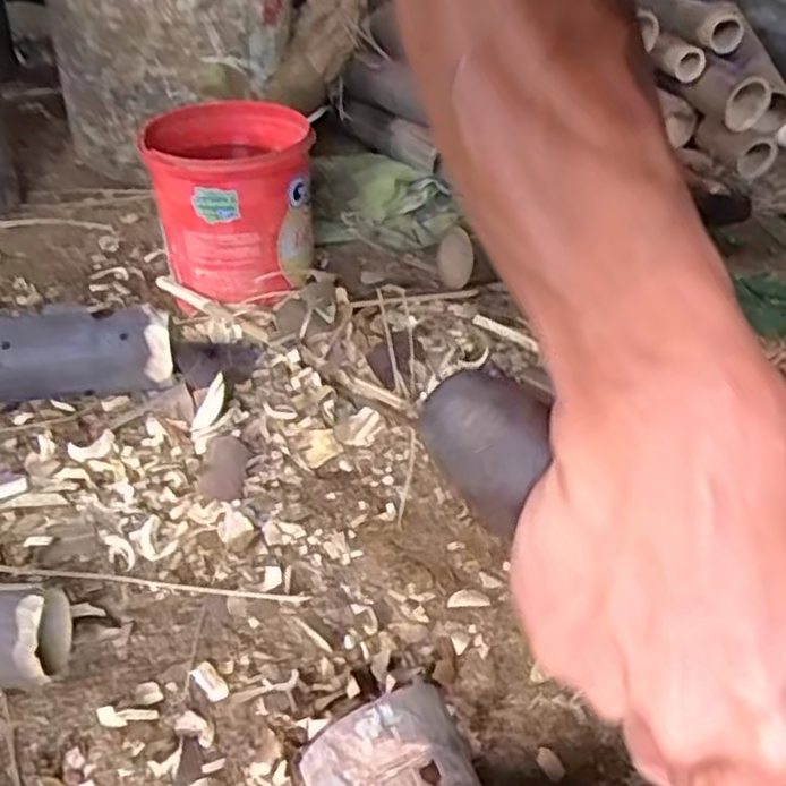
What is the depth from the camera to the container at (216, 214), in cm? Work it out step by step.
Opposite edges: (230, 100), (230, 304)
Real span parallel to the image plane ≈ 18.1 cm
Apparent span = 304 - 100 = 204 px
Focal length ≈ 810 px
Distance from the camera = focal length * real span / apparent span = 810 * 18.1 / 204 = 71.9 cm
